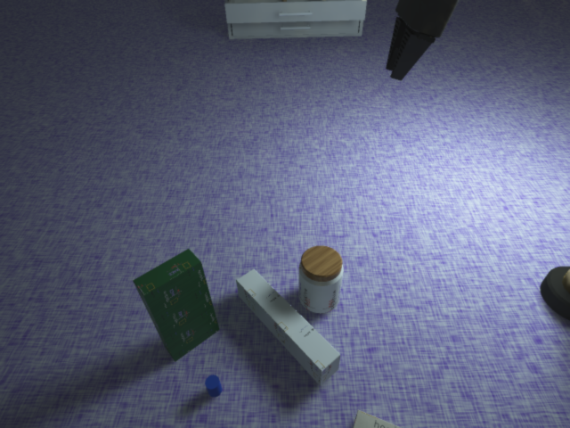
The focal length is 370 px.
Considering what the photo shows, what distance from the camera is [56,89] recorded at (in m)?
1.349

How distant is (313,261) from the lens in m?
0.590

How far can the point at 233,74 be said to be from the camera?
1.412 meters

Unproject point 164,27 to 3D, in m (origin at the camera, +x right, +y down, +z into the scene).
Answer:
(-0.611, -0.944, 1.880)

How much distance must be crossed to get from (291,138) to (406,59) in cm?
57.3

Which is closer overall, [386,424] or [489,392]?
[386,424]

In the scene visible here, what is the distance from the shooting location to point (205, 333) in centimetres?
59.5

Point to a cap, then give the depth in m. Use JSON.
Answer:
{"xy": [213, 385], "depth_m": 0.523}

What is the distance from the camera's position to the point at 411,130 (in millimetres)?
1076

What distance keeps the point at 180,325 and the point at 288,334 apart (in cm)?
15.9

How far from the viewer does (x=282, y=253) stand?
739mm

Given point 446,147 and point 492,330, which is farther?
point 446,147

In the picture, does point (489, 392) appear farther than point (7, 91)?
No

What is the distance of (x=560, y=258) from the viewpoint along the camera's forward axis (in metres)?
0.714

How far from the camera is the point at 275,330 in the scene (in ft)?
1.936

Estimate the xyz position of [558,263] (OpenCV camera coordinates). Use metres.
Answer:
(0.519, 0.094, 0.704)

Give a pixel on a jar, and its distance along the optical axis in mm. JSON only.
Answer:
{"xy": [320, 278], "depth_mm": 572}

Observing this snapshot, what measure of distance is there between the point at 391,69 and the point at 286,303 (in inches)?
15.63

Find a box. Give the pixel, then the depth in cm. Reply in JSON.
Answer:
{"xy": [289, 327], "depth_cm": 56.5}

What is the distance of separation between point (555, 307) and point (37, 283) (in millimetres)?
921
